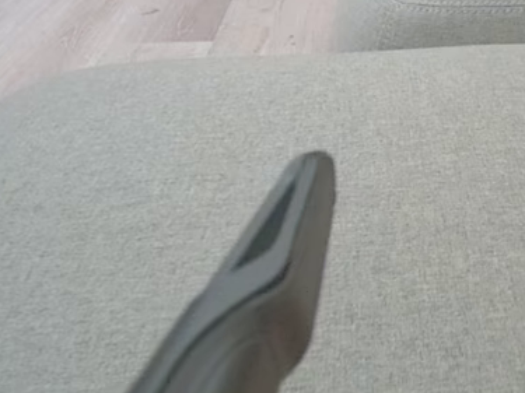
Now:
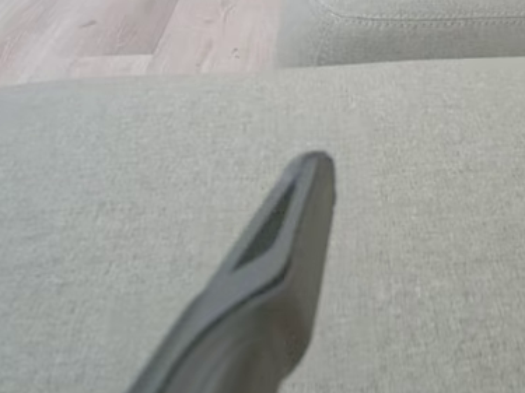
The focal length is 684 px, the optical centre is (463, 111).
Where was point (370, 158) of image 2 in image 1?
[442, 137]
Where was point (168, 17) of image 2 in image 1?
[226, 5]
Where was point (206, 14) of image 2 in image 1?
[262, 2]
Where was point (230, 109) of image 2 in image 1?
[305, 89]
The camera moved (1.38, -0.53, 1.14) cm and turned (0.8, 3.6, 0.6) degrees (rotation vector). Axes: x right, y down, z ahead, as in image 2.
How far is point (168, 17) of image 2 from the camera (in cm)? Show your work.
In image 1: (226, 5)
Lens distortion: small
Corrected for the turn = (226, 5) rotated by (-0.8, -3.6, -0.6) degrees = (176, 15)
Shift in x = 176 - 168 = 8 px, too small to triangulate
Depth by eye ≈ 138.0 cm
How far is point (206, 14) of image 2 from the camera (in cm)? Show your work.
In image 1: (262, 2)
Lens distortion: small
Corrected for the turn = (262, 2) rotated by (-0.8, -3.6, -0.6) degrees = (214, 12)
Shift in x = 214 - 206 = 8 px, too small to triangulate
Depth by eye ≈ 140.5 cm
